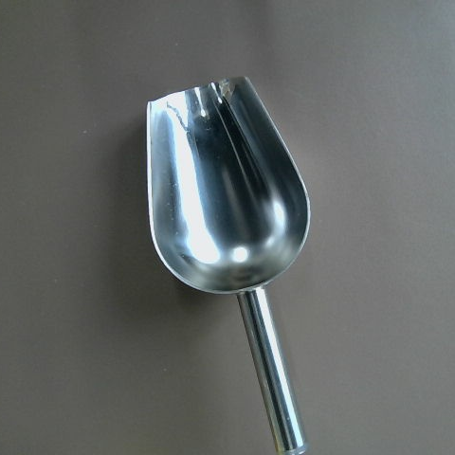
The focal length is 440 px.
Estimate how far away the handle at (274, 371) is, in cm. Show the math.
Physical span ≈ 1.6 cm
Opposite edges: (258, 376), (286, 369)
Apparent span = sqrt((286 - 258)^2 + (376 - 369)^2) = 29 px
Distance from the camera = focal length * physical span / apparent span = 440 * 1.6 / 29 = 24.3 cm
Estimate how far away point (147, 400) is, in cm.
30.3
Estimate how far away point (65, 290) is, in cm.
30.6
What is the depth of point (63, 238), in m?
0.307
